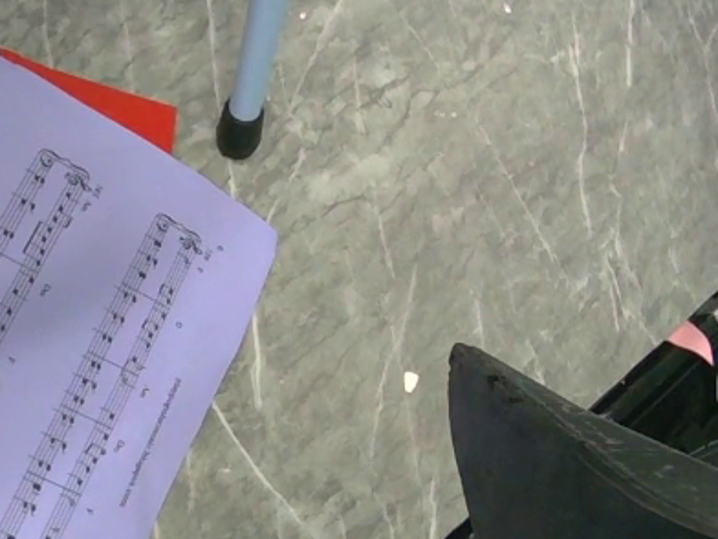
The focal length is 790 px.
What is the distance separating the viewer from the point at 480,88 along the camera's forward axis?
0.436m

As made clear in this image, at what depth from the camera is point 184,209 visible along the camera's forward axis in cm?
32.4

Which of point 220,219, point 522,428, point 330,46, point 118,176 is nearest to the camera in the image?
point 522,428

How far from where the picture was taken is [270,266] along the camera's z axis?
350mm

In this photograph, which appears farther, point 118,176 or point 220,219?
point 220,219

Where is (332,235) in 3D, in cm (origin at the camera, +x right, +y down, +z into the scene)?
(-1.4, -1.6, 37.2)

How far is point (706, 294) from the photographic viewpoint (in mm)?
516

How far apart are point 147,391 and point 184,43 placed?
0.153 meters

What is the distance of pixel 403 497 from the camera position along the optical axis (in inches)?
14.79

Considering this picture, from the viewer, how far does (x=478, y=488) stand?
13.1cm

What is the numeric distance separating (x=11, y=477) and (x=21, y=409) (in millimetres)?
25

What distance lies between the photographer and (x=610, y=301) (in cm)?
46.9

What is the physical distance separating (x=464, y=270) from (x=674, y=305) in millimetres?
160

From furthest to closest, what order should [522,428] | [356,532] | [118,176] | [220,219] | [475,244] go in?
[475,244] → [356,532] → [220,219] → [118,176] → [522,428]

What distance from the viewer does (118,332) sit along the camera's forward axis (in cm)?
30.2

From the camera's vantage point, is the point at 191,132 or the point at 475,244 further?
the point at 475,244

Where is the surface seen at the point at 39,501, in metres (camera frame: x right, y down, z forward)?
(-0.118, 0.086, 0.278)

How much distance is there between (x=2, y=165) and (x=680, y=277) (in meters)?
0.396

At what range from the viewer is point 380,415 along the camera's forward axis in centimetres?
37.4

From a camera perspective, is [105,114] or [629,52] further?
[629,52]

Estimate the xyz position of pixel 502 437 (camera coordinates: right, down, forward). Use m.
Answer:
(0.021, 0.025, 0.120)

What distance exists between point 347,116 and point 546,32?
0.505 ft

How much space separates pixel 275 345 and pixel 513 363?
5.43 inches
